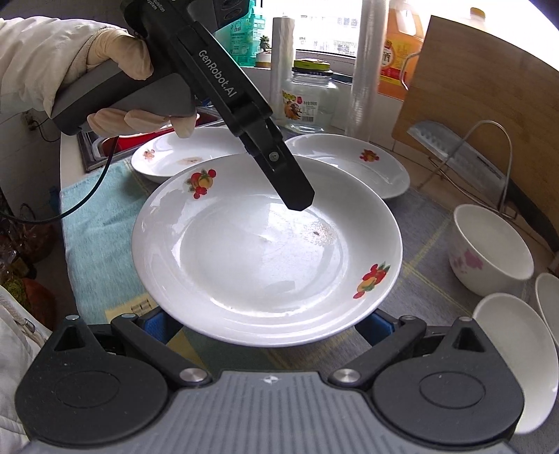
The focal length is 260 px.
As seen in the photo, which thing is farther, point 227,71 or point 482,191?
point 482,191

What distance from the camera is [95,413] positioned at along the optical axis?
1.40 inches

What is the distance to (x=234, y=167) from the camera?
18.7 cm

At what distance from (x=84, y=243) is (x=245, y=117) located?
247mm

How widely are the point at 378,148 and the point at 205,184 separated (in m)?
0.300

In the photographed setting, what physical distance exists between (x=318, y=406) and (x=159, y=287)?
9.3 cm

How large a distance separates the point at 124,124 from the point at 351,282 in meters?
0.182

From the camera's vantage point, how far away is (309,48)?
61.6 cm

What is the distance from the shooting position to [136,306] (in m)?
0.187

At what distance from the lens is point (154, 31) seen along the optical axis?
0.108 metres

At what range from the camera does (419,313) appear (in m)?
0.191

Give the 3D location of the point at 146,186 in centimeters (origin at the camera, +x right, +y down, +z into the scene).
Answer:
(-16.5, -7.0, 31.6)

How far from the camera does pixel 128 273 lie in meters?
0.211

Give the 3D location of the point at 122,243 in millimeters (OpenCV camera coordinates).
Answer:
(-153, 4, 239)

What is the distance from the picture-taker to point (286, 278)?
0.498 feet

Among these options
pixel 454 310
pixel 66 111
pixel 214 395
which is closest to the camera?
pixel 214 395

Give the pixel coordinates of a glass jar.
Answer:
(307,101)

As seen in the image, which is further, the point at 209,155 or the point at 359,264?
the point at 209,155
